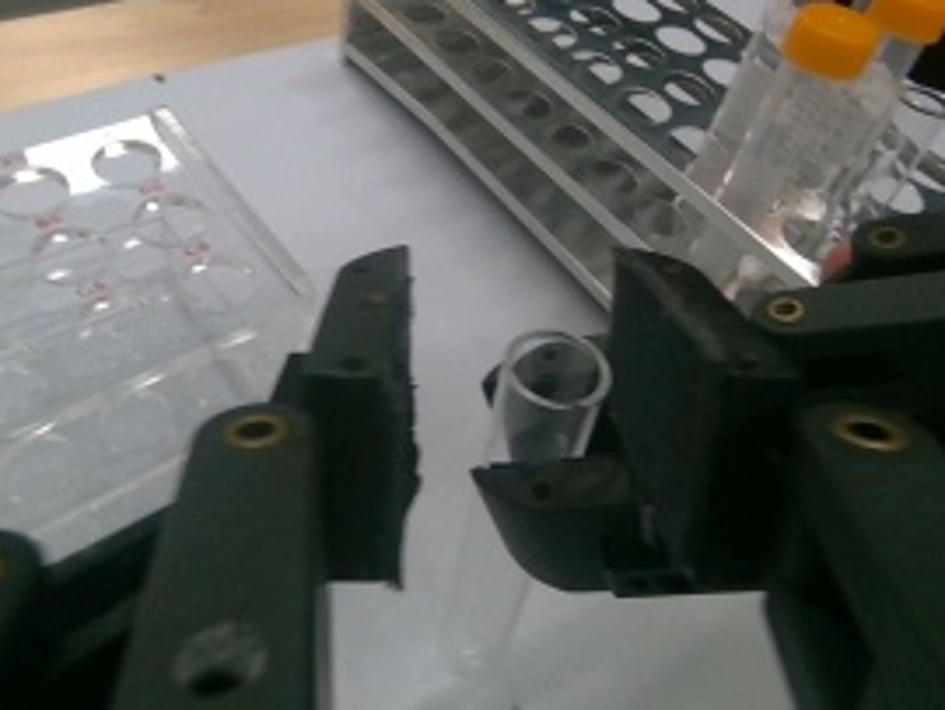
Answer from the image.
Any idea how wide the orange cap @ x=834, y=33 is, in cm? Round it. Return JSON.
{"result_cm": 2}

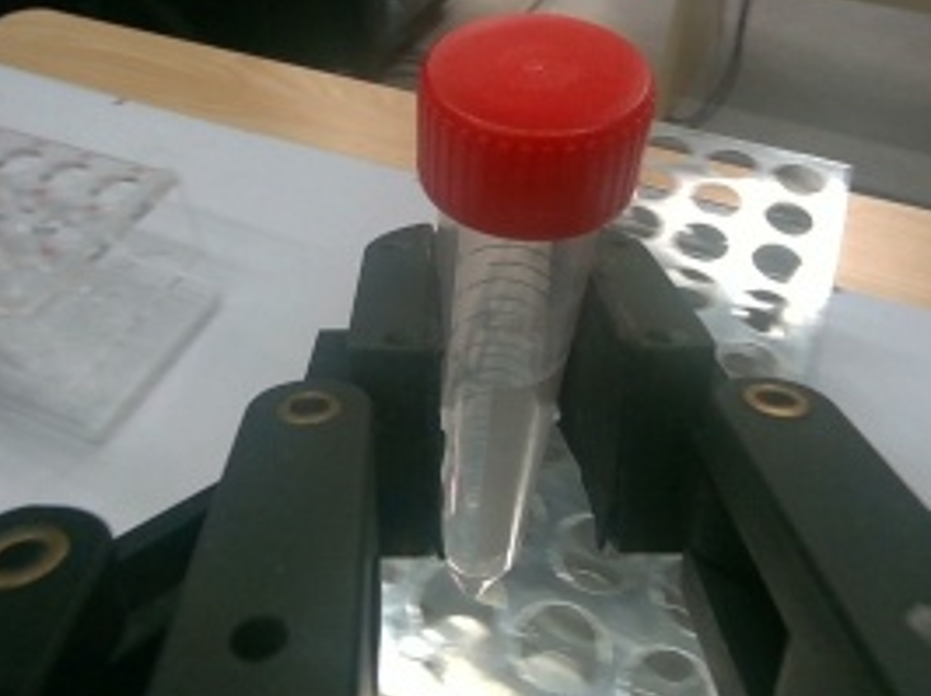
Any idea how wide the red cap @ x=533, y=82 is, in cm? Round it. Return JSON.
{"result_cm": 2}

